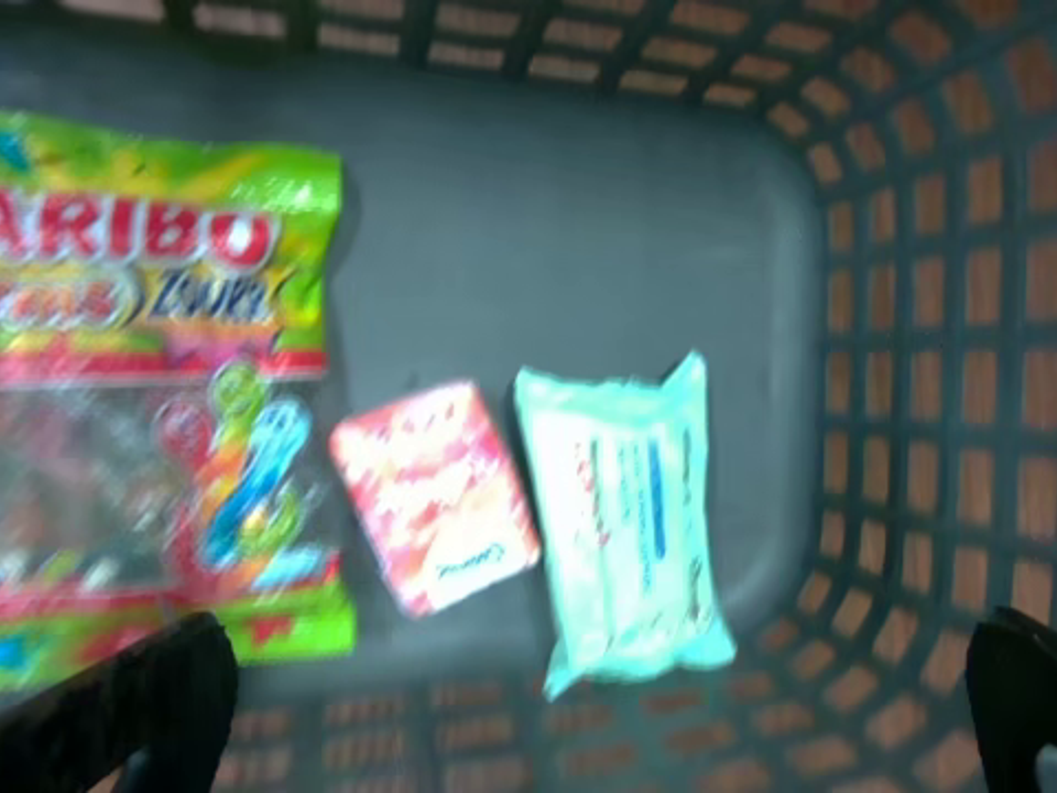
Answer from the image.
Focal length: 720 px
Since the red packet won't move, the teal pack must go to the left in the image to meet it.
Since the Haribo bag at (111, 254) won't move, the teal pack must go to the left in the image to meet it.
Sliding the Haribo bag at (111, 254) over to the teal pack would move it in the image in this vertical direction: down.
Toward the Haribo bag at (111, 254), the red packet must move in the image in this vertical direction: up.
